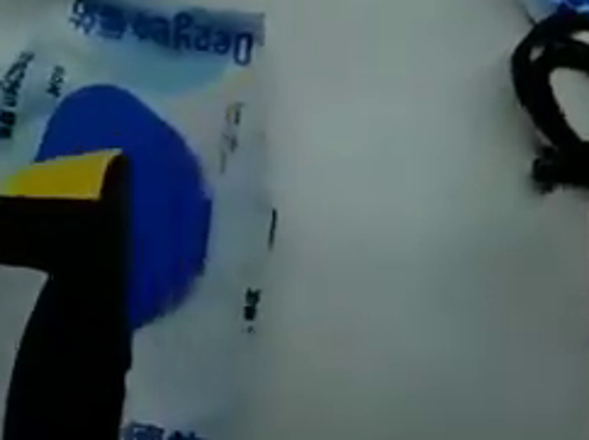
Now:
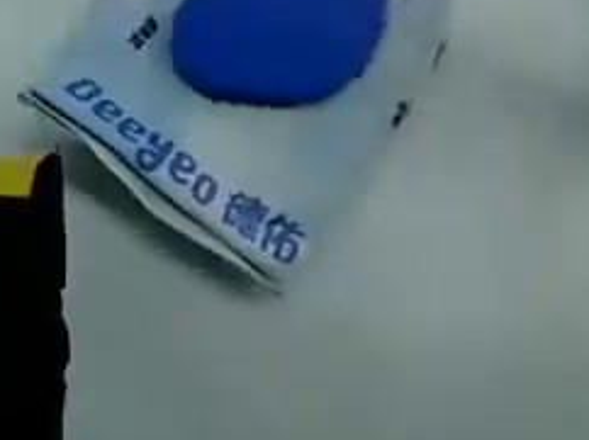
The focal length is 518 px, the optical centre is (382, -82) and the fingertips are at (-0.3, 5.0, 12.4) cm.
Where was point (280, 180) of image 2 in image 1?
[163, 400]
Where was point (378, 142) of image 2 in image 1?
[240, 336]
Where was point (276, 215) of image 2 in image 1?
[172, 433]
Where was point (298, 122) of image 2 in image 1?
[161, 337]
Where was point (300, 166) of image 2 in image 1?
[177, 380]
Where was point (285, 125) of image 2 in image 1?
[150, 344]
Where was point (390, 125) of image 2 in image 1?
[245, 318]
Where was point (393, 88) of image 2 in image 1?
[237, 277]
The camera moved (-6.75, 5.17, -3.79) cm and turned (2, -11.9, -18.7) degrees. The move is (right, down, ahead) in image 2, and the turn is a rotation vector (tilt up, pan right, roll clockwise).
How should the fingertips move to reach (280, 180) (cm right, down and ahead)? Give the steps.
Same point in image 1: (163, 400)
Lens distortion: too large to triangulate
Estimated depth ≈ 15.7 cm
Right of the camera ≈ -3.4 cm
Down from the camera ≈ 8.9 cm
From the fingertips = (right, down, depth) - fingertips = (-3.4, 8.9, 15.7) - (-0.3, 5.0, 12.4) = (-3.1, 3.9, 3.3) cm
Between the fingers? no
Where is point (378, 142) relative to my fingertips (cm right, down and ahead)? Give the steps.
Same point in image 1: (240, 336)
Lens distortion: too large to triangulate
Estimated depth ≈ 18.8 cm
Right of the camera ≈ -0.1 cm
Down from the camera ≈ 8.7 cm
From the fingertips = (right, down, depth) - fingertips = (-0.1, 8.7, 18.8) - (-0.3, 5.0, 12.4) = (0.2, 3.7, 6.4) cm
Between the fingers? no
